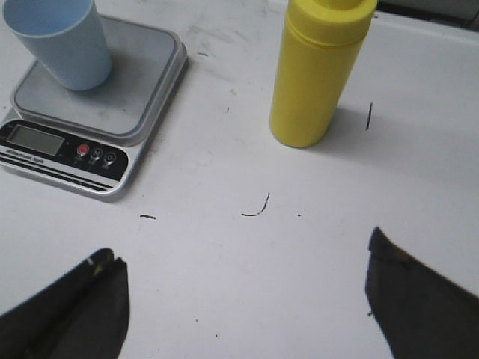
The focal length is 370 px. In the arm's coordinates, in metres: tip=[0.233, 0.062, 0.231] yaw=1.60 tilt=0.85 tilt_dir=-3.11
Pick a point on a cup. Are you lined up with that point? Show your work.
Cup: pixel (78, 34)
Going straight down, the gripper lands at: (249, 334)
Offset right in the picture ≈ -0.136 m
Offset up in the picture ≈ 0.222 m
Picture right, in the arm's axes = (cos(yaw), sin(yaw)) = (cos(1.60), sin(1.60)) = (-0.029, 1.000)
Picture up, in the arm's axes = (-sin(yaw), cos(yaw)) = (-1.000, -0.029)
Move = offset right × picture right + offset up × picture up = -0.136 × (-0.029, 1.000) + 0.222 × (-1.000, -0.029) = (-0.218, -0.142) m
Target = tip + move = (0.233, 0.062) + (-0.218, -0.142) = (0.015, -0.080) m
Distance to move = √((-0.218)² + (-0.142)²) = 0.260 m
Lined up (within 0.02 m)? 0.260 ≥ 0.02, so no
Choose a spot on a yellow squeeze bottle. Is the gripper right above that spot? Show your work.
Yellow squeeze bottle: pixel (325, 31)
Going straight down, the gripper lands at: (249, 334)
Offset right in the picture ≈ 0.057 m
Offset up in the picture ≈ 0.177 m
Picture right, in the arm's axes = (cos(yaw), sin(yaw)) = (cos(1.60), sin(1.60)) = (-0.029, 1.000)
Picture up, in the arm's axes = (-sin(yaw), cos(yaw)) = (-1.000, -0.029)
Move = offset right × picture right + offset up × picture up = 0.057 × (-0.029, 1.000) + 0.177 × (-1.000, -0.029) = (-0.179, 0.052) m
Target = tip + move = (0.233, 0.062) + (-0.179, 0.052) = (0.054, 0.114) m
Distance to move = √((-0.179)² + 0.052²) = 0.186 m
Lined up (within 0.02 m)? 0.186 ≥ 0.02, so no
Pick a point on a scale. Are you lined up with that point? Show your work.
Scale: pixel (77, 141)
Going straight down, the gripper lands at: (249, 334)
Offset right in the picture ≈ -0.167 m
Offset up in the picture ≈ 0.177 m
Picture right, in the arm's axes = (cos(yaw), sin(yaw)) = (cos(1.60), sin(1.60)) = (-0.029, 1.000)
Picture up, in the arm's axes = (-sin(yaw), cos(yaw)) = (-1.000, -0.029)
Move = offset right × picture right + offset up × picture up = -0.167 × (-0.029, 1.000) + 0.177 × (-1.000, -0.029) = (-0.172, -0.172) m
Target = tip + move = (0.233, 0.062) + (-0.172, -0.172) = (0.061, -0.110) m
Distance to move = √((-0.172)² + (-0.172)²) = 0.243 m
Lined up (within 0.02 m)? 0.243 ≥ 0.02, so no
